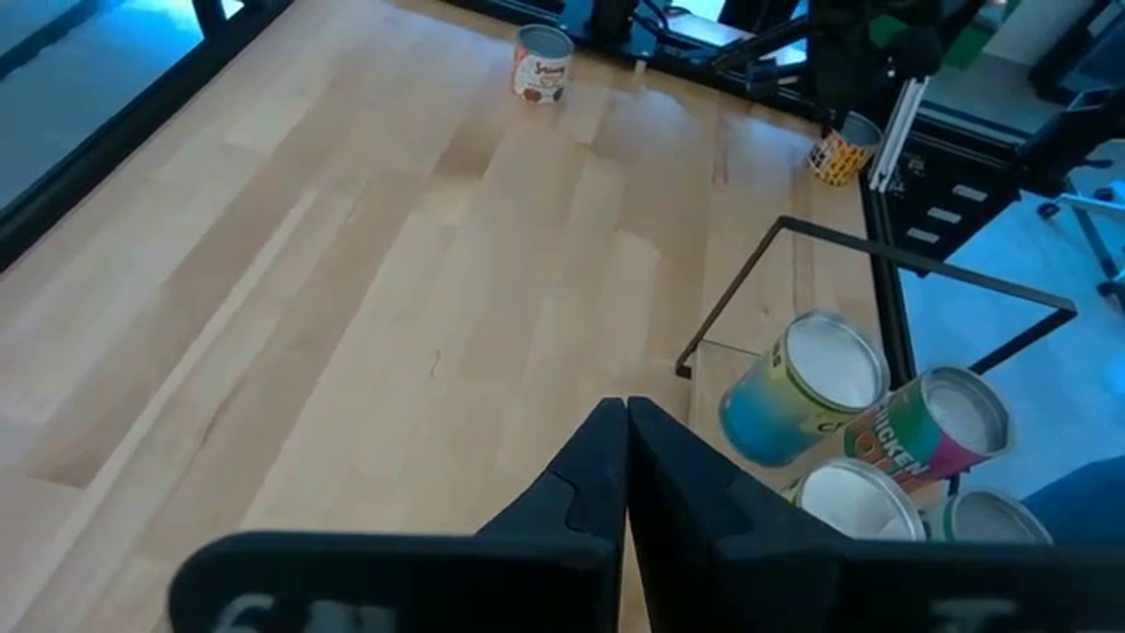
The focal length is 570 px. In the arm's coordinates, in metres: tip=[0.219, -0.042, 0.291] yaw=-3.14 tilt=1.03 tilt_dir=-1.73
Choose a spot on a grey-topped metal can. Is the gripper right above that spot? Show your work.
Grey-topped metal can: at (818, 378)
Spot straight below the gripper: below the image
Offset right in the image ~ 0.180 m
Offset up in the image ~ 0.128 m
Image right, in the arm's axes = (cos(yaw), sin(yaw)) = (cos(-3.14), sin(-3.14)) = (-1.000, -0.002)
Image up, in the arm's axes = (-sin(yaw), cos(yaw)) = (0.002, -1.000)
Move = offset right * image right + offset up * image up = 0.180 * (-1.000, -0.002) + 0.128 * (0.002, -1.000) = (-0.180, -0.128) m
Target = tip + move = (0.219, -0.042) + (-0.180, -0.128) = (0.039, -0.170) m
Length of the move = sqrt((-0.180)**2 + (-0.128)**2) = 0.221 m
Lined up (within 0.02 m)? 0.221 >= 0.02, so no
